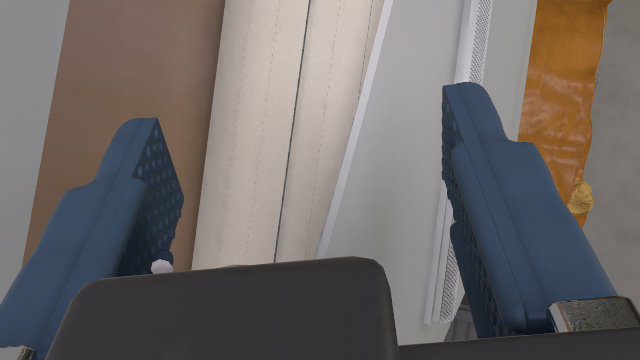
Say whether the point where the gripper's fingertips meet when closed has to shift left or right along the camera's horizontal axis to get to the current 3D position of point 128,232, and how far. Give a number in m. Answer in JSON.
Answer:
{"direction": "left", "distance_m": 0.035}

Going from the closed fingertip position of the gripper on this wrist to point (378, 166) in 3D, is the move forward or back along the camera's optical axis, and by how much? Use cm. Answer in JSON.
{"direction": "forward", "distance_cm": 12.5}

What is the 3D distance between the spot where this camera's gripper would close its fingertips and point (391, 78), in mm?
129

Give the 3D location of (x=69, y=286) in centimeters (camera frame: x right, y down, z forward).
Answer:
(-4.5, 1.9, 10.4)

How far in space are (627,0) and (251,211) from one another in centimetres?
339.1

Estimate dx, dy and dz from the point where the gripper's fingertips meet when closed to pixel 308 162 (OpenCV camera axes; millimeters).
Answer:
(-3, -2, 227)

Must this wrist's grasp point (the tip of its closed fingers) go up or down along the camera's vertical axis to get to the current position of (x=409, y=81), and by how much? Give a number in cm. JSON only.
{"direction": "up", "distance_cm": 4.0}

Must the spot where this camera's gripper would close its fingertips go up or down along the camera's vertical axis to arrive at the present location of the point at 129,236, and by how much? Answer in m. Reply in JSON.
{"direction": "down", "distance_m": 0.021}

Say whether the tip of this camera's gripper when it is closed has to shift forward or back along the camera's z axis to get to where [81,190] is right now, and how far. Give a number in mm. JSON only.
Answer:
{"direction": "back", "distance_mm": 31}

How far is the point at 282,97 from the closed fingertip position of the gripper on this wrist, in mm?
236

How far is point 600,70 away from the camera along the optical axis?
10.461ft

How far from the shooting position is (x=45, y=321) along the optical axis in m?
0.10

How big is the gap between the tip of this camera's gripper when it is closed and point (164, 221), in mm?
42

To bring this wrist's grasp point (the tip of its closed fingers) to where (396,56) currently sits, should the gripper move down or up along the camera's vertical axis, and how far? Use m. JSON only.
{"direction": "up", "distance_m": 0.049}

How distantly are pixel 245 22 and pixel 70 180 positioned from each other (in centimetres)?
16.7

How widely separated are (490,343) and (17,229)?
0.26m

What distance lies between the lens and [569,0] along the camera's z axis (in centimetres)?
145.5

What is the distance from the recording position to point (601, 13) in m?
1.39

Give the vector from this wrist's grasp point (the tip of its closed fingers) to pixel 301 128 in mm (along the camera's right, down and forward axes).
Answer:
(-8, -25, 228)

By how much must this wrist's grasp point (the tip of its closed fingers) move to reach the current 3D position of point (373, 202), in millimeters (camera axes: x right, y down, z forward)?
(30, 20, 128)
